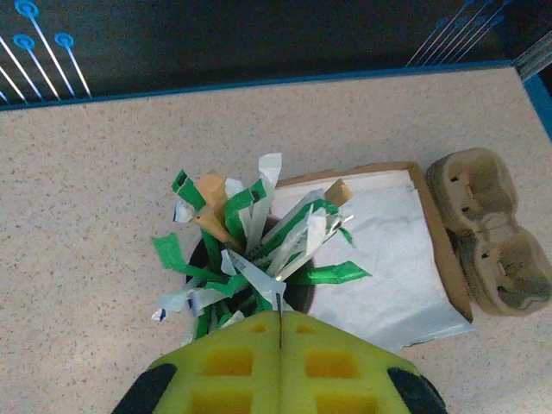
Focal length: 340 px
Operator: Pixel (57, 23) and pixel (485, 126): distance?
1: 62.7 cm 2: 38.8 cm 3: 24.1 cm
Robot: 1
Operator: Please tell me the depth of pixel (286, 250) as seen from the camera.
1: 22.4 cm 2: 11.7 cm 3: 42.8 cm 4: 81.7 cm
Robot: 1
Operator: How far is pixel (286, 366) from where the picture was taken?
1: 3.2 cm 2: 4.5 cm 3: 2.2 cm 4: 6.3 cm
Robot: 4
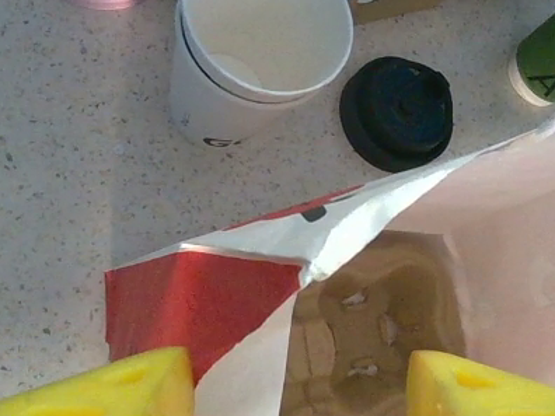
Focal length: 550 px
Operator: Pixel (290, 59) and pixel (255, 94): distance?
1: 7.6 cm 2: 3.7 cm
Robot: 1
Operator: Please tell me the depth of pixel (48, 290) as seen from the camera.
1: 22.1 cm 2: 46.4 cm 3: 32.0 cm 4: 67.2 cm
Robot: 3
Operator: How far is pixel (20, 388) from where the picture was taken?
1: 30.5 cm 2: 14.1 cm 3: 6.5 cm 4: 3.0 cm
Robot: 1
